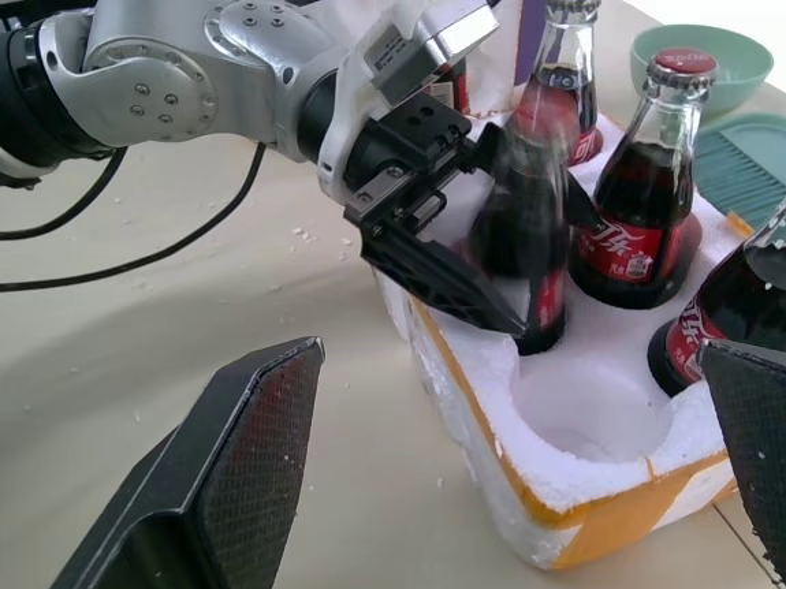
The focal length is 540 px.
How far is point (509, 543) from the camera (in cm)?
26.6
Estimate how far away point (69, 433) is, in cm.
32.0
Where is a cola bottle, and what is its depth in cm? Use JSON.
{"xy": [630, 258], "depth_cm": 27.2}
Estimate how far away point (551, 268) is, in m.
0.245
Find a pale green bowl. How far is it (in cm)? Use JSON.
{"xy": [745, 60], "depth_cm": 53.7}
